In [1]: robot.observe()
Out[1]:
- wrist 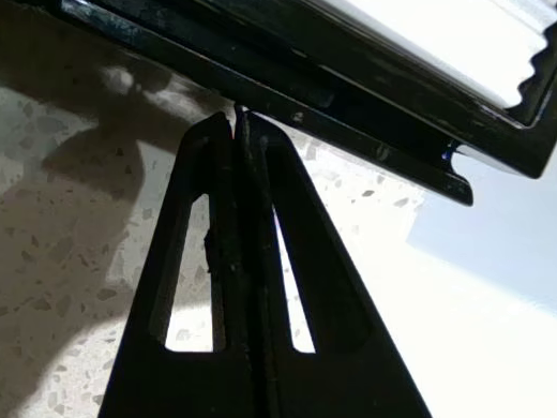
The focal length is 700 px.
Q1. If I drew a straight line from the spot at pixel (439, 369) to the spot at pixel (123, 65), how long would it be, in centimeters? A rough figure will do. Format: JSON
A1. {"estimate_cm": 33}

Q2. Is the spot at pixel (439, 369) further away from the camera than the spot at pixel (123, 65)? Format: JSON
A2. {"estimate": true}

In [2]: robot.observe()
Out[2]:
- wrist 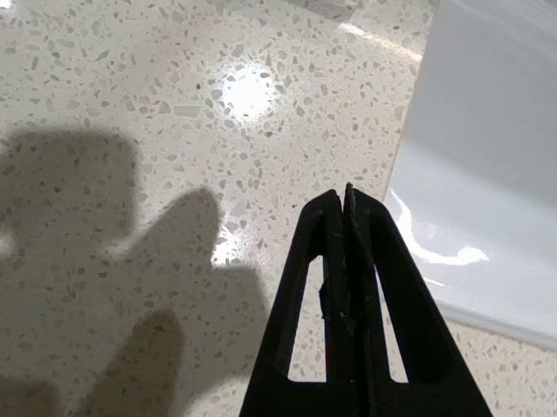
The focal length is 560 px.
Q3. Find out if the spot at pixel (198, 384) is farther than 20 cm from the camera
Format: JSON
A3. {"estimate": true}

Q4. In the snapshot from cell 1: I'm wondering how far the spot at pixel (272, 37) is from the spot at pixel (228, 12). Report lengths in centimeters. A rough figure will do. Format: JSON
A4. {"estimate_cm": 1}

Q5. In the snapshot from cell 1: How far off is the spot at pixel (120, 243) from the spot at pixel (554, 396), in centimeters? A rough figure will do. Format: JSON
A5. {"estimate_cm": 39}

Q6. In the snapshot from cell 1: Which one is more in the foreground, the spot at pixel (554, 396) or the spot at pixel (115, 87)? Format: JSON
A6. {"estimate": "spot at pixel (115, 87)"}

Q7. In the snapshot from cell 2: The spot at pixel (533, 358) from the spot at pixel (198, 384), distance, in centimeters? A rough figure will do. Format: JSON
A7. {"estimate_cm": 18}

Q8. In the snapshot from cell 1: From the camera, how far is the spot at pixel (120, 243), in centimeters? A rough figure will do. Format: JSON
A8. {"estimate_cm": 17}

